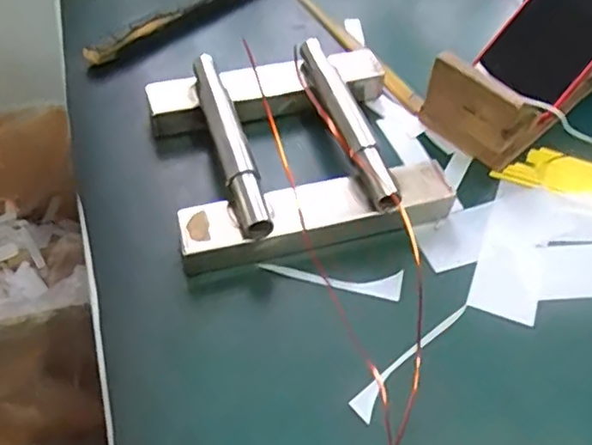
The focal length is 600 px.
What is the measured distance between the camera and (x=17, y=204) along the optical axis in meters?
1.068

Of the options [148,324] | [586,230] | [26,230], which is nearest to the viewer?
[148,324]

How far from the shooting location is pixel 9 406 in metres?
0.753

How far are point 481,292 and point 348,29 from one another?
0.316m

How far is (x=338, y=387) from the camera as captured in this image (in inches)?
14.10

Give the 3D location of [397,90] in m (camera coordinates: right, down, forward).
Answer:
(0.088, -0.114, 0.519)

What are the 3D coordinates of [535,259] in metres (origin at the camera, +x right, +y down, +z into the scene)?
(0.170, 0.027, 0.424)

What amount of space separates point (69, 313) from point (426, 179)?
18.84 inches

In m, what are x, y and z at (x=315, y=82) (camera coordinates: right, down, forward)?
(0.015, -0.112, 0.478)

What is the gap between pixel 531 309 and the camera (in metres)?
0.399

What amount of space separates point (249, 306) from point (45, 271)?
68.4 centimetres

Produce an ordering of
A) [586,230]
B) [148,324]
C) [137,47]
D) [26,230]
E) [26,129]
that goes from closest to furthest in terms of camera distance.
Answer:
[148,324], [586,230], [137,47], [26,129], [26,230]

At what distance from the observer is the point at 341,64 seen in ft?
1.670

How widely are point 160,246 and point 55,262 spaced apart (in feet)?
2.084

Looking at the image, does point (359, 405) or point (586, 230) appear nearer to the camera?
point (359, 405)

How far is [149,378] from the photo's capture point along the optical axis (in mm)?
368

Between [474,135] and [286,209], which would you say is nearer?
[286,209]

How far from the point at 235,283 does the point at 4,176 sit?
2.483 feet

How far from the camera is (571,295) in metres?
0.407

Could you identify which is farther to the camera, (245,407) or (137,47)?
(137,47)

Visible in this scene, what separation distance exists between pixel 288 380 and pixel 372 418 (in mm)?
55

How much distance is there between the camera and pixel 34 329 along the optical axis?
69.7 centimetres

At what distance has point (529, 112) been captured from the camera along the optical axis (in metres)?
0.444
